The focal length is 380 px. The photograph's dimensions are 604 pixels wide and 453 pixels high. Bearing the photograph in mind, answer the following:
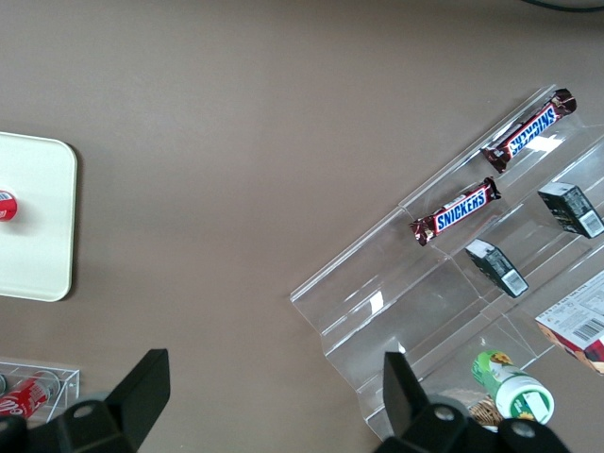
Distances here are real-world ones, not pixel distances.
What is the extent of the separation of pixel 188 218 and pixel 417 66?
424 millimetres

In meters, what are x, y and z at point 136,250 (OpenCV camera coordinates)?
(-0.277, 0.043, 0.606)

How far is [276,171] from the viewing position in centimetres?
58.9

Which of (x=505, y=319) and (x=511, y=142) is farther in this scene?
(x=505, y=319)

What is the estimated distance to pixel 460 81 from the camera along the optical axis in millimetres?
569

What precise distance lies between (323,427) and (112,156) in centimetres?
56.6

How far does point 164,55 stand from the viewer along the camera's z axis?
565 millimetres

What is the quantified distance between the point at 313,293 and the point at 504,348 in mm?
307

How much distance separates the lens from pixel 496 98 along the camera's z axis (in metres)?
0.573

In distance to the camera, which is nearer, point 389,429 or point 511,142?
point 511,142

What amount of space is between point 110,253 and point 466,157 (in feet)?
1.908

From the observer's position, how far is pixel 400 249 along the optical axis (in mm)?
598

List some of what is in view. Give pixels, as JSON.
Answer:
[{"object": "clear acrylic stepped display", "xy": [444, 283]}]

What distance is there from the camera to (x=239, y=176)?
0.591 m

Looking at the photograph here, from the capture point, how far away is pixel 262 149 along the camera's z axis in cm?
58.4

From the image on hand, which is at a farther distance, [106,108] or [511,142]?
[106,108]

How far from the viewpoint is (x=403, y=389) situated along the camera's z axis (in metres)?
0.111

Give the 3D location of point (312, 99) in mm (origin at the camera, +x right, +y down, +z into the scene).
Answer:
(8, -190, 572)
